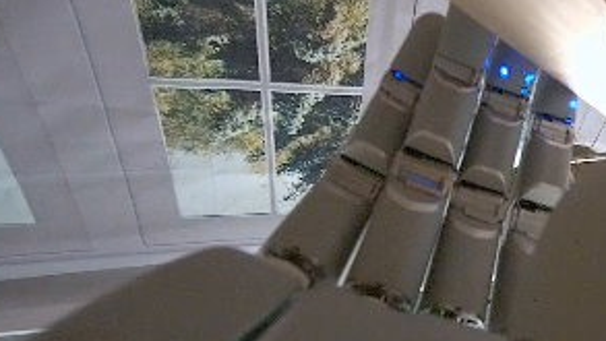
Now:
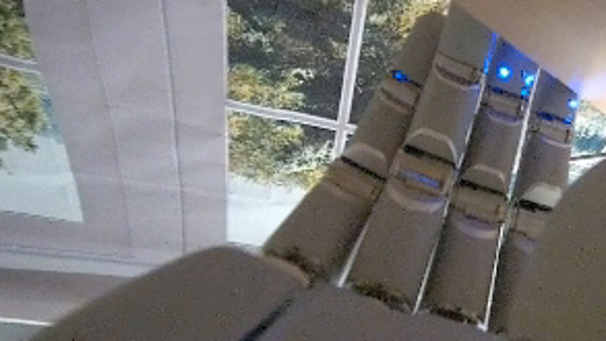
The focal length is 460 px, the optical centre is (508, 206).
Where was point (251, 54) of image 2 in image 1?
[164, 29]
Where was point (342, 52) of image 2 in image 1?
[250, 14]
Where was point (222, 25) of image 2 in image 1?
[130, 6]
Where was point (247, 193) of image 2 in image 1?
[189, 165]
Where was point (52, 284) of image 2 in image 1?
[20, 292]
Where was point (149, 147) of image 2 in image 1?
[85, 137]
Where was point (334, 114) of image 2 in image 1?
[255, 75]
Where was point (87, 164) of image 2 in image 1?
[28, 164]
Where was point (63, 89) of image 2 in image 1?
out of view
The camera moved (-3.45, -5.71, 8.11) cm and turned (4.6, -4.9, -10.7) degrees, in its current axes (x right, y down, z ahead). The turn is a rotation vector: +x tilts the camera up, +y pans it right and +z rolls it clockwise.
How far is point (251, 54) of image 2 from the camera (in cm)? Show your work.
Match in image 1: (164, 29)
Lens distortion: small, but non-square pixels can throw off triangulation
Estimated depth ≈ 45.9 cm
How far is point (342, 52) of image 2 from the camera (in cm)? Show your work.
Match in image 1: (250, 14)
Lens distortion: small, but non-square pixels can throw off triangulation
Estimated depth ≈ 47.4 cm
